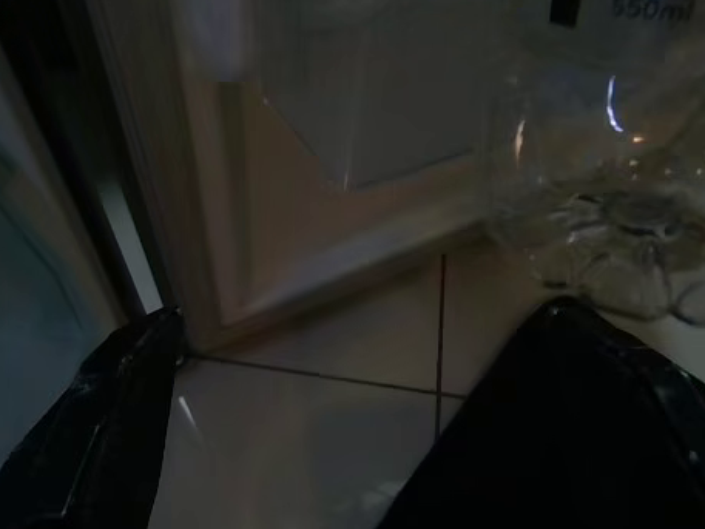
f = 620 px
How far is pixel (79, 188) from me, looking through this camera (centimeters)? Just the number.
35

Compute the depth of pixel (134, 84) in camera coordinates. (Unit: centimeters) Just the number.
26

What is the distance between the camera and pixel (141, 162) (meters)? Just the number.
0.31

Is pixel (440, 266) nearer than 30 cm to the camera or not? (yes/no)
no

